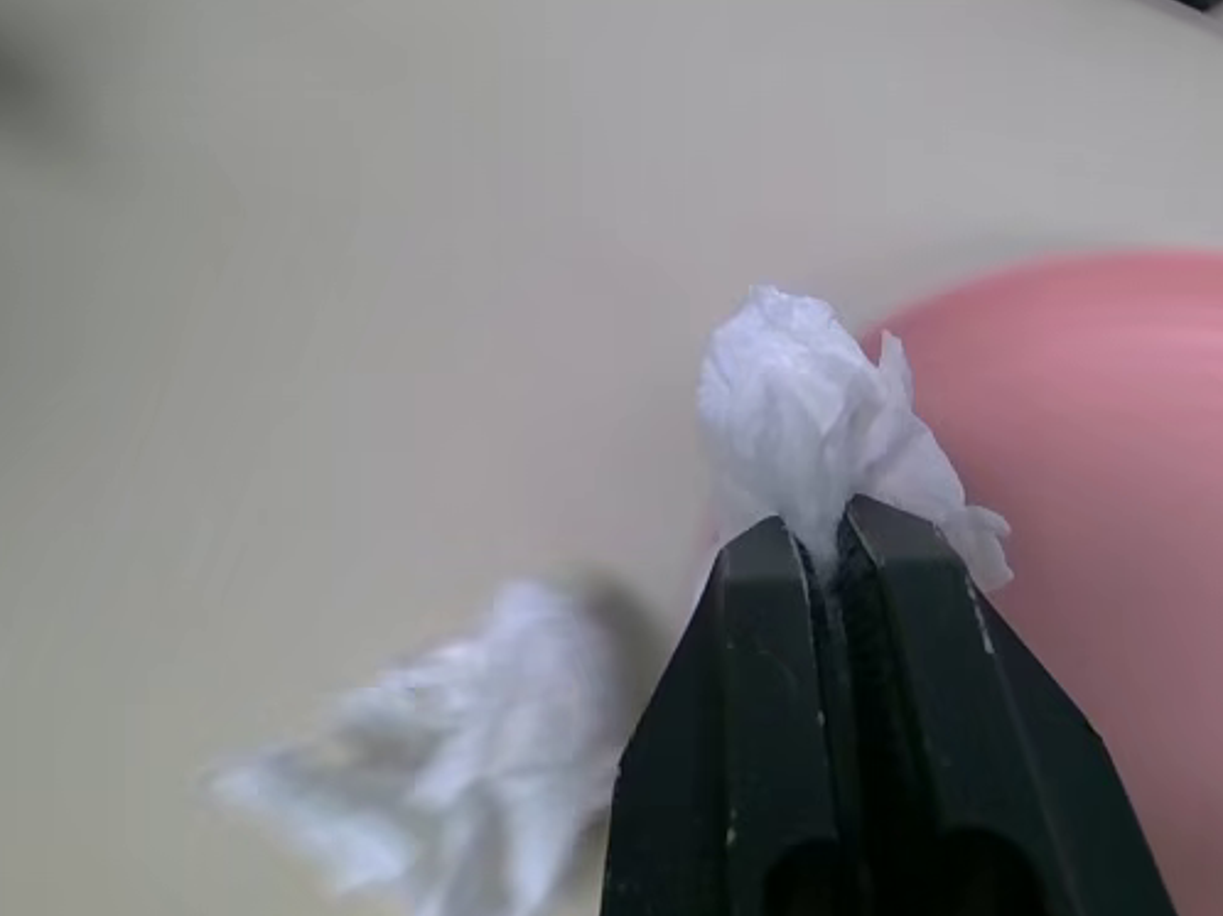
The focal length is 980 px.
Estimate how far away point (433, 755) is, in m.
0.154
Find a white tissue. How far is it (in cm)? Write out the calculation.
Pixel: (453, 784)
Opposite edges: (328, 880), (622, 689)
Apparent size = √((622 − 328)² + (880 − 689)²) = 351 px
Physical size ≈ 5.3 cm
Depth = focal length × physical size / apparent size = 980 × 5.3 / 351 = 14.8 cm
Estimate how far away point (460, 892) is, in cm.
14.1
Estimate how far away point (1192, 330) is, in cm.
21.6
